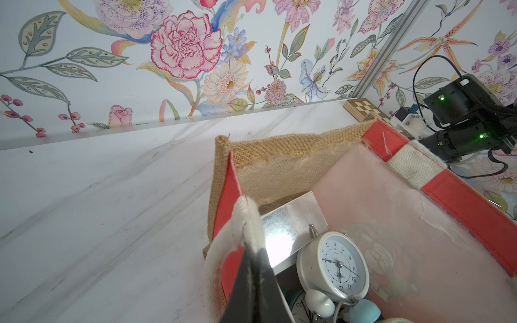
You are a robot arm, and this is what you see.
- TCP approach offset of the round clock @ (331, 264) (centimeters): 7
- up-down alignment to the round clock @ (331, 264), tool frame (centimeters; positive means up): -11
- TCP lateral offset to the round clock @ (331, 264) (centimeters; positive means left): -9
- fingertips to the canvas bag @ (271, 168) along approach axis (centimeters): 9
